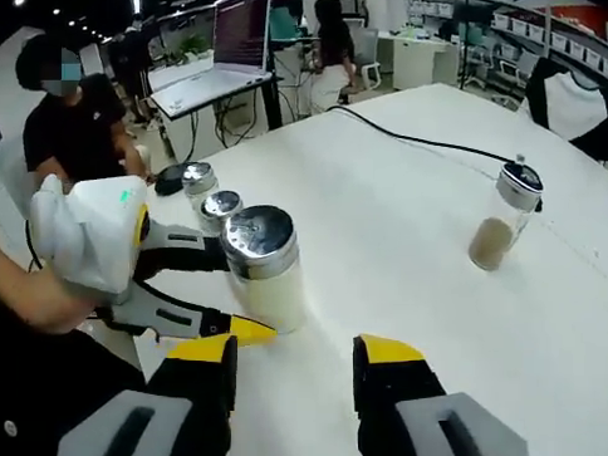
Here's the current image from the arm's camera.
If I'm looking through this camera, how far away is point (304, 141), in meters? I'd estimate 0.531 meters.
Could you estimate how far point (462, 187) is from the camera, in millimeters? 384 millimeters.
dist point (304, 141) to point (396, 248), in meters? Roughly 0.321 meters.
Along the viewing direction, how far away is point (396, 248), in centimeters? It's roughly 31.2 centimeters from the lens.
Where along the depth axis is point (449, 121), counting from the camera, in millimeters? The camera is 581 millimeters from point (449, 121).
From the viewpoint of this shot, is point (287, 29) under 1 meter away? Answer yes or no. no
